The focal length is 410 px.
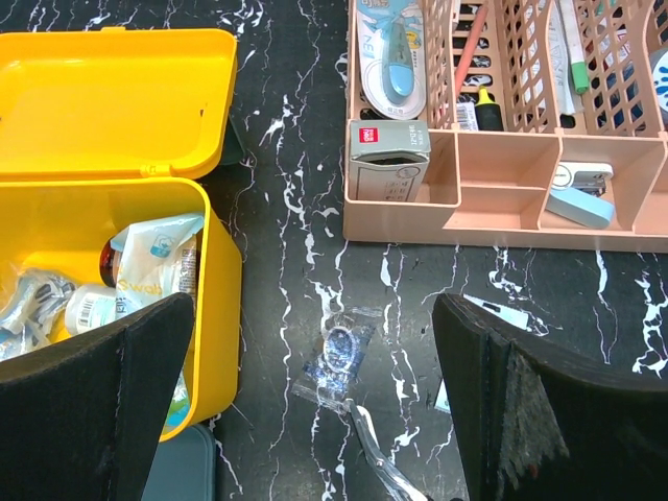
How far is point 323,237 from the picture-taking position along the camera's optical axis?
382 millimetres

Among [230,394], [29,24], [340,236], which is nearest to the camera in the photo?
[230,394]

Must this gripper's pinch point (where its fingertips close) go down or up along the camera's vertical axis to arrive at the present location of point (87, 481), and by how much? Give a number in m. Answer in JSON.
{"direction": "down", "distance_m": 0.029}

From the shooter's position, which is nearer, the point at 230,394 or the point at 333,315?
the point at 230,394

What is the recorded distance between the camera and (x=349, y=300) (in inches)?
14.40

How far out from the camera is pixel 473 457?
111 millimetres

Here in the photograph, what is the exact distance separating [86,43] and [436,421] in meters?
0.436

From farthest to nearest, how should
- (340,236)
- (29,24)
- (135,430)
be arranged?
1. (29,24)
2. (340,236)
3. (135,430)

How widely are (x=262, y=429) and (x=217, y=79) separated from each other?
0.959 feet

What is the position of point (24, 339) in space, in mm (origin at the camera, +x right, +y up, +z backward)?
(-244, -67, -319)

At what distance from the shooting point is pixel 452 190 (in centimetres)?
31.3

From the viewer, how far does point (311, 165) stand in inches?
15.87

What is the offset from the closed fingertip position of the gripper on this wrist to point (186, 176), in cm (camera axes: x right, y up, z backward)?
(-9.1, 6.8, -12.4)

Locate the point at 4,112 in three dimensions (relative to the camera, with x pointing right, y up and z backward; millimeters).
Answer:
(-267, 115, -329)

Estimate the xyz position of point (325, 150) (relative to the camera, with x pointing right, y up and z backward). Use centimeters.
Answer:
(-1.0, 10.3, -40.8)

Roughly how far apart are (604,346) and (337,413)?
9.42 inches

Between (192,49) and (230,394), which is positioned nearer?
(230,394)

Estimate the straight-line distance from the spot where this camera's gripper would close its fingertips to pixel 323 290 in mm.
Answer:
219

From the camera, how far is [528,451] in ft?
0.266

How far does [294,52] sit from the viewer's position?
0.441 m

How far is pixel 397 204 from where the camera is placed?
0.973 feet

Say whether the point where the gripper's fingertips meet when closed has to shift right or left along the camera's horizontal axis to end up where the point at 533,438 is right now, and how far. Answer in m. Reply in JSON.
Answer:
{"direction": "right", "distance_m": 0.047}

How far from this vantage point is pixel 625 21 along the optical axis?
0.357 metres

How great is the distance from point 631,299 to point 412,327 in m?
0.201

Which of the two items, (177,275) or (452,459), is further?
(452,459)

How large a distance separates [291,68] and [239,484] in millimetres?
399

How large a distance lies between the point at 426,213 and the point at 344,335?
0.123 metres
